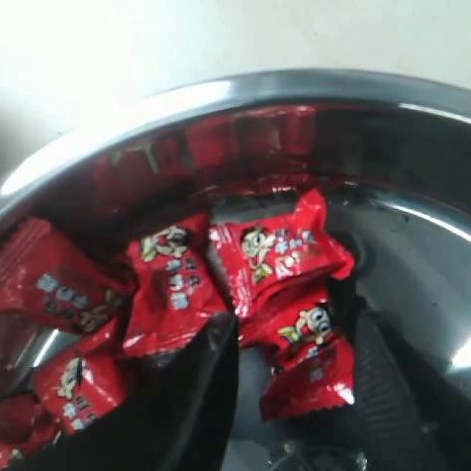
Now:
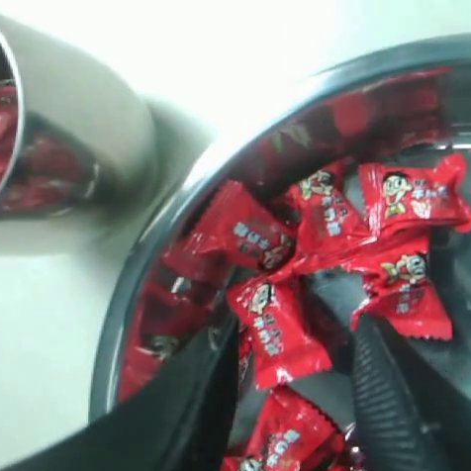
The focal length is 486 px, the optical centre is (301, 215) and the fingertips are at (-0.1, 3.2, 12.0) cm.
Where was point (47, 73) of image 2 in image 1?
out of view
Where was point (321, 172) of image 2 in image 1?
[174, 228]
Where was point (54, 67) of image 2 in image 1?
out of view
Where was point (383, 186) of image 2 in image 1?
[242, 247]
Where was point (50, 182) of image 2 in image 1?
out of view
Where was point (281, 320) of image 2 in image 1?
[95, 399]
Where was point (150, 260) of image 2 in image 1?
out of view
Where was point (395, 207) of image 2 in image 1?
[260, 269]
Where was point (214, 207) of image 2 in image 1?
[8, 252]
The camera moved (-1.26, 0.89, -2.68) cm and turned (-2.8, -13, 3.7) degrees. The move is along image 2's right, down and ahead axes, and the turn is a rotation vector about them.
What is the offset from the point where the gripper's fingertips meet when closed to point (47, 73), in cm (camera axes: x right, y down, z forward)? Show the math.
Match in image 1: out of view, so can't triangulate
Depth ≈ 12.9 cm
Right of the camera ≈ -6.6 cm
Down from the camera ≈ -3.7 cm
Offset = (right, down, depth) - fingertips = (-6.6, -3.7, 12.9) - (-0.1, 3.2, 12.0) = (-6.5, -6.9, 0.9) cm
Would closing now pinch that exact spot? no
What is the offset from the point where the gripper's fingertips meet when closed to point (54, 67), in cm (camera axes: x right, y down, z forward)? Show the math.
Match in image 1: out of view, so can't triangulate
Depth ≈ 13.3 cm
Right of the camera = (x - centre x) * depth / focal length = (54 - 301) * 13.3 / 486 = -6.8 cm
Down from the camera = (y - centre y) * depth / focal length = (67 - 215) * 13.3 / 486 = -4.1 cm
Offset = (right, down, depth) - fingertips = (-6.8, -4.1, 13.3) - (-0.1, 3.2, 12.0) = (-6.7, -7.3, 1.3) cm
Would closing now pinch that exact spot? no
